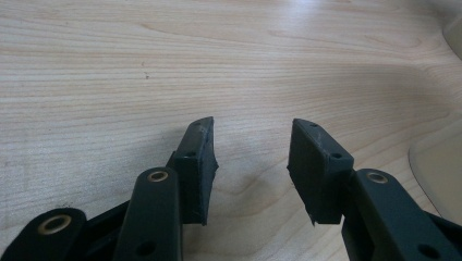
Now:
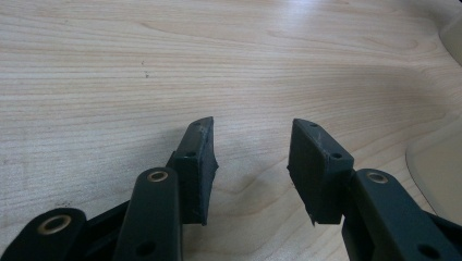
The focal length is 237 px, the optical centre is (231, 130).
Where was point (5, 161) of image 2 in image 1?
[7, 163]
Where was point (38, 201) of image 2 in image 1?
[39, 203]
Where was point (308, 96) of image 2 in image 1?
[310, 95]
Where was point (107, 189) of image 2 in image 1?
[107, 191]
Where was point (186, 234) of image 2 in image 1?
[187, 234]
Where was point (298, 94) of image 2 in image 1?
[299, 93]
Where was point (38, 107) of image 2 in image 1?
[39, 108]
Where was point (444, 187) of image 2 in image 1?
[447, 187]
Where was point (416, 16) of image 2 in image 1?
[419, 14]
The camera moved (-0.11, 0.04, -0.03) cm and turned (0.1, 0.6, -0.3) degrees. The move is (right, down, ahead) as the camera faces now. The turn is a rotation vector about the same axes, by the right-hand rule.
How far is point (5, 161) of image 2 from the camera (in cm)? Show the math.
In image 1: (7, 163)
Lens distortion: small
With the camera's turn undone = (7, 163) rotated by (-0.1, -0.6, 0.3) degrees = (2, 163)
Disparity in x = 2 - 5 = -3 px, too small to triangulate
Depth ~ 8.5 cm
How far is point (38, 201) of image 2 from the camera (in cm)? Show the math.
In image 1: (39, 203)
Lens distortion: small
With the camera's turn undone = (39, 203) rotated by (-0.1, -0.6, 0.3) degrees = (34, 203)
Disparity in x = 34 - 38 = -4 px, too small to triangulate
Depth ~ 8.2 cm
